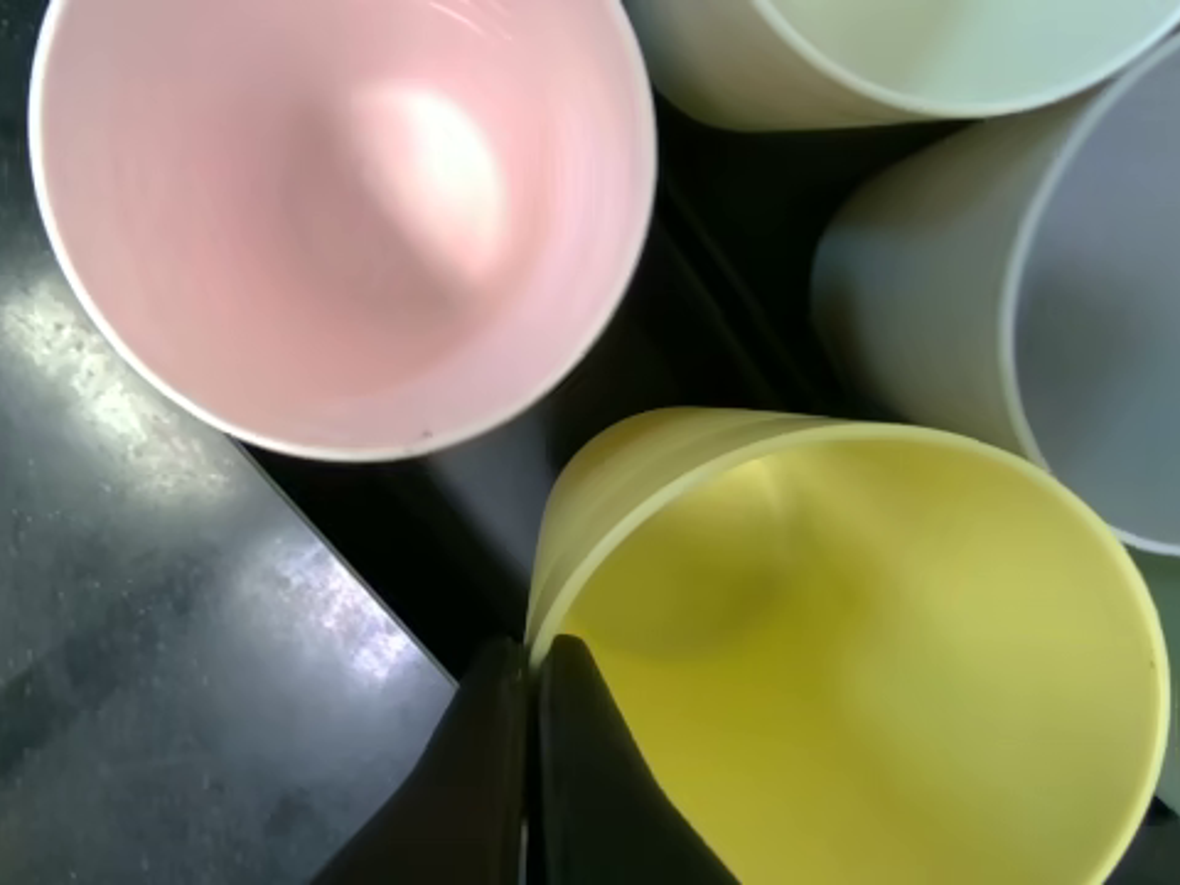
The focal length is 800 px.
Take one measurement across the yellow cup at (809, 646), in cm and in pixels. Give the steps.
Actual span ≈ 7.8 cm
Edges: (529, 646), (1164, 646)
Span in the image = 1164 − 529 = 635 px
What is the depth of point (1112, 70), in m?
0.10
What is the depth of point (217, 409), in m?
0.10
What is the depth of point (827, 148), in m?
0.18
